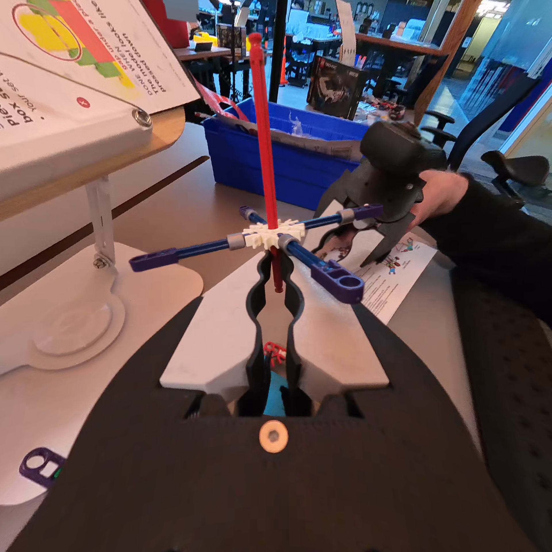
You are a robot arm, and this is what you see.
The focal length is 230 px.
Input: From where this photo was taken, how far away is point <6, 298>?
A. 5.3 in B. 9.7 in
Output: B
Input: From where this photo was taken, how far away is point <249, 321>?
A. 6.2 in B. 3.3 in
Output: B
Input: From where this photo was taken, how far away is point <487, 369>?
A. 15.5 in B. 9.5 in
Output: B
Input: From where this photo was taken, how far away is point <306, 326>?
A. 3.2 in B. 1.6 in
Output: A
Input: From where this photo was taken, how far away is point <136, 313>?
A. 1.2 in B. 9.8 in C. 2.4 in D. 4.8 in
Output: B
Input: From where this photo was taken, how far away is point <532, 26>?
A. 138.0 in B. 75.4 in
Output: A
